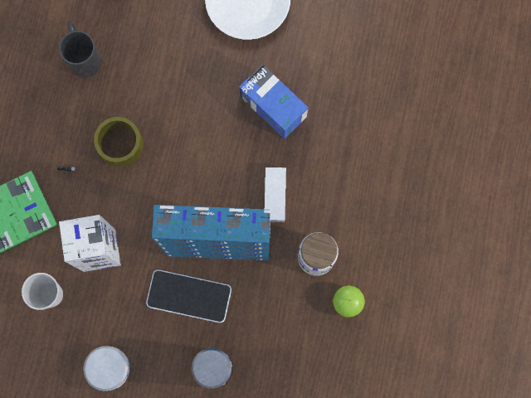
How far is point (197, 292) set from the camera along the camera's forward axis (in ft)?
6.550

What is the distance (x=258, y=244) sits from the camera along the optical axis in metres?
1.762

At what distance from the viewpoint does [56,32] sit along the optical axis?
2096 mm

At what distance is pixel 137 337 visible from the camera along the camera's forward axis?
1990mm

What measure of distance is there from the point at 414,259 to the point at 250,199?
348mm

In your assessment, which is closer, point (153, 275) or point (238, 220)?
point (238, 220)

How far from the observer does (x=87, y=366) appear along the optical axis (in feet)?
6.387

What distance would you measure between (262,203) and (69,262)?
41.2 centimetres

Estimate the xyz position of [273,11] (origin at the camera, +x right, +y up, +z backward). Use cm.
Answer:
(1.6, 38.7, -209.4)

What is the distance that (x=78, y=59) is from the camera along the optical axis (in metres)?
2.082

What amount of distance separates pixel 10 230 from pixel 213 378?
0.512 m

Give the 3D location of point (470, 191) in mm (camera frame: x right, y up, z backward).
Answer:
(410, 14, -2036)

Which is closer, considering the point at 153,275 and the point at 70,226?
the point at 70,226

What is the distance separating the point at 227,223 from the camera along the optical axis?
1.742 meters

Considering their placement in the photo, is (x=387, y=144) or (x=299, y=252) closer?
(x=299, y=252)

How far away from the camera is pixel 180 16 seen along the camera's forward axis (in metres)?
2.101

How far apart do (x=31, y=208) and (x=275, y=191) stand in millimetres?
489
